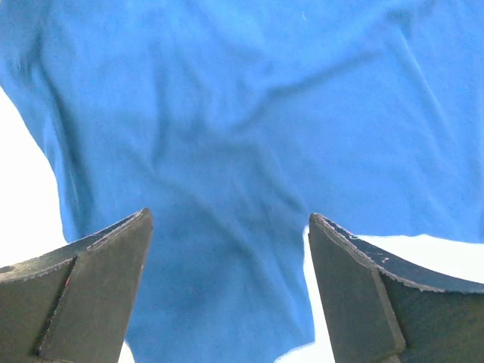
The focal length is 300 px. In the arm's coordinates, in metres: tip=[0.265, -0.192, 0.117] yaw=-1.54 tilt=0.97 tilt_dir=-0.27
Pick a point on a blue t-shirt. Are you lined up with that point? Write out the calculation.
Blue t-shirt: pixel (234, 117)
Going straight down, the gripper lands at: (184, 207)
Offset right in the picture ≈ 0.043 m
Offset up in the picture ≈ 0.079 m
Picture right, in the arm's axes = (cos(yaw), sin(yaw)) = (cos(-1.54), sin(-1.54)) = (0.031, -1.000)
Picture up, in the arm's axes = (-sin(yaw), cos(yaw)) = (1.000, 0.031)
Move = offset right × picture right + offset up × picture up = 0.043 × (0.031, -1.000) + 0.079 × (1.000, 0.031) = (0.080, -0.041) m
Target = tip + move = (0.265, -0.192) + (0.080, -0.041) = (0.345, -0.233) m
Length of the move = √(0.080² + (-0.041)²) = 0.090 m
Lined up (within 0.02 m)? 0.090 ≥ 0.02, so no
